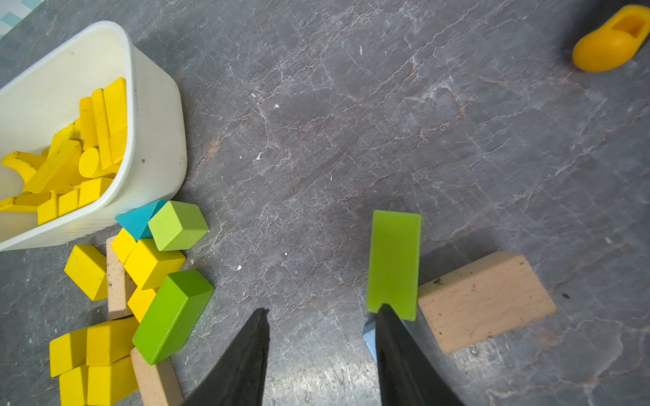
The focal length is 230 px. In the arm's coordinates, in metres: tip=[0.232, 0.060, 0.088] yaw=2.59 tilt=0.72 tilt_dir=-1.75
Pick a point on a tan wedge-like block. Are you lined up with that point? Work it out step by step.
Tan wedge-like block: at (485, 302)
Where the gripper would land if lowered straight down: (353, 290)
Error right in the picture ~ 0.076 m
Error up in the picture ~ 0.003 m
Picture right, in the arm's axes = (cos(yaw), sin(yaw)) = (cos(2.59), sin(2.59)) = (-0.852, 0.524)
Picture up, in the arm's axes = (-sin(yaw), cos(yaw)) = (-0.524, -0.852)
Move = error right * picture right + error up * picture up = 0.076 * (-0.852, 0.524) + 0.003 * (-0.524, -0.852) = (-0.066, 0.037) m
Target = tip + move = (0.232, 0.060) + (-0.066, 0.037) = (0.166, 0.097) m
Length of the move = sqrt((-0.066)**2 + 0.037**2) = 0.076 m
Lined up (within 0.02 m)? 0.076 >= 0.02, so no
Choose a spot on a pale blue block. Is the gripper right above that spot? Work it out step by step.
Pale blue block: at (368, 337)
Where the gripper would land if lowered straight down: (353, 290)
Error right in the picture ~ 0.012 m
Error up in the picture ~ -0.025 m
Picture right, in the arm's axes = (cos(yaw), sin(yaw)) = (cos(2.59), sin(2.59)) = (-0.852, 0.524)
Picture up, in the arm's axes = (-sin(yaw), cos(yaw)) = (-0.524, -0.852)
Move = error right * picture right + error up * picture up = 0.012 * (-0.852, 0.524) + (-0.025) * (-0.524, -0.852) = (0.003, 0.028) m
Target = tip + move = (0.232, 0.060) + (0.003, 0.028) = (0.235, 0.088) m
Length of the move = sqrt(0.003**2 + 0.028**2) = 0.028 m
Lined up (within 0.02 m)? 0.028 >= 0.02, so no
